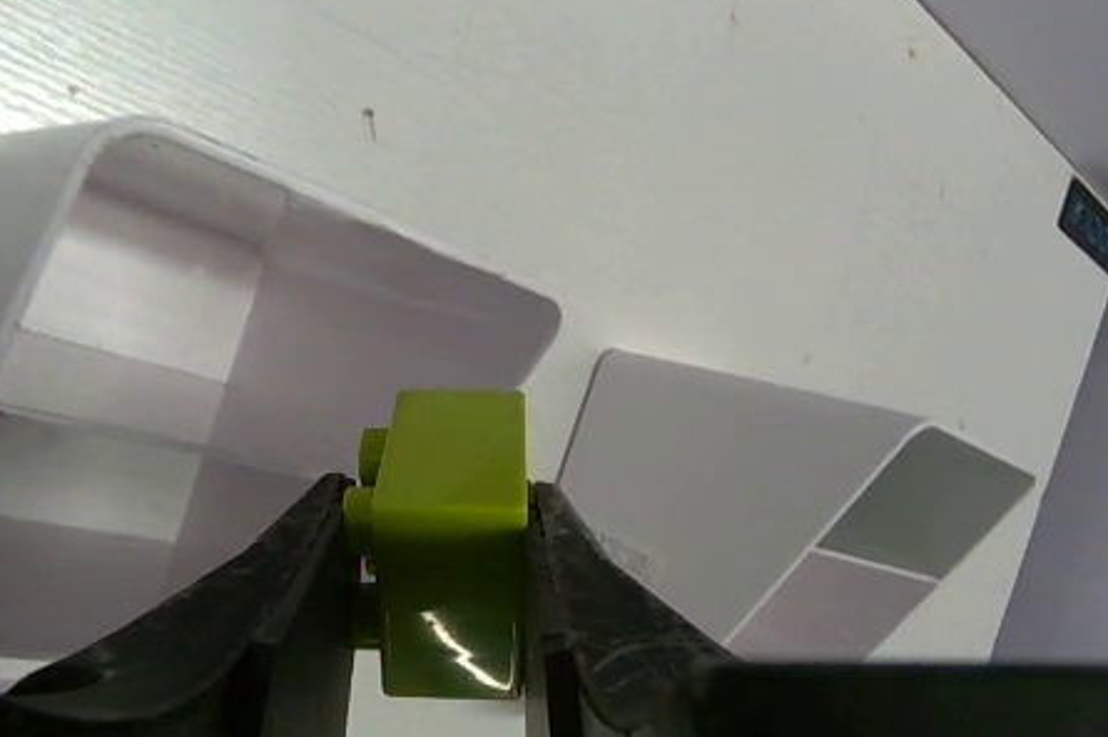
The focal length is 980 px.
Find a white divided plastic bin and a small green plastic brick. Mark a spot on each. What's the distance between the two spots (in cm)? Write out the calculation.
White divided plastic bin: at (790, 519), depth ~ 30.5 cm
Small green plastic brick: at (441, 514), depth ~ 12.6 cm
Offset in the image plane ~ 10.5 cm
Depth offset = 30.5 - 12.6 = 17.9 cm
Straight-line distance = sqrt(offset in the image plane**2 + depth offset**2) = sqrt(10.5**2 + 17.9**2) = 20.8 cm
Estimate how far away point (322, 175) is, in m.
0.30
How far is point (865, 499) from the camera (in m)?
0.39
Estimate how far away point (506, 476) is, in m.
0.13
